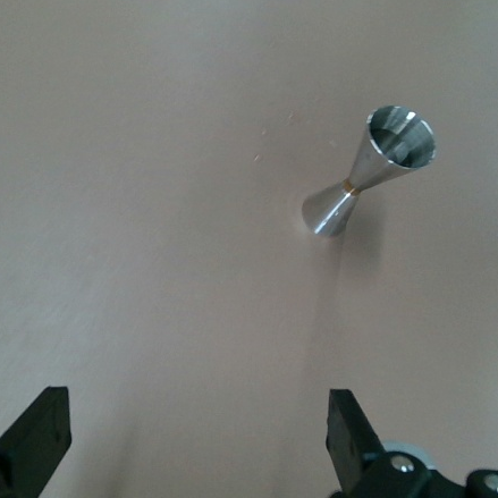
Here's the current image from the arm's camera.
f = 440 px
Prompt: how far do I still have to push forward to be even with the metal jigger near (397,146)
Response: 0.142 meters.

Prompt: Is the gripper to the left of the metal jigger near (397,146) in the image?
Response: yes

